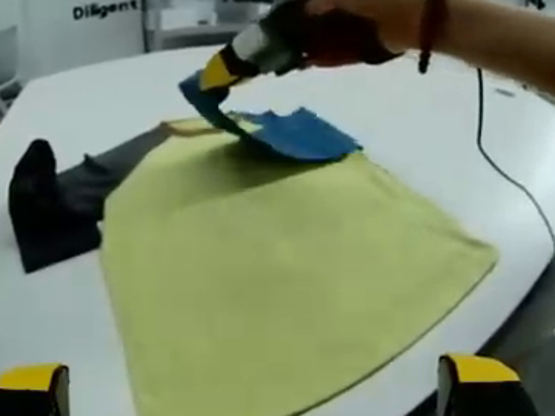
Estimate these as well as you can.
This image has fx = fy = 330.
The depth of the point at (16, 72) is 1.40 m.
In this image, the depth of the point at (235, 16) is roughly 2.57 m.
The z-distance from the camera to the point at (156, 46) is 1.87 m.
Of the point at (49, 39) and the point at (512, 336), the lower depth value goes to the point at (512, 336).
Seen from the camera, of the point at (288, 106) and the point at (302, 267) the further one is the point at (288, 106).
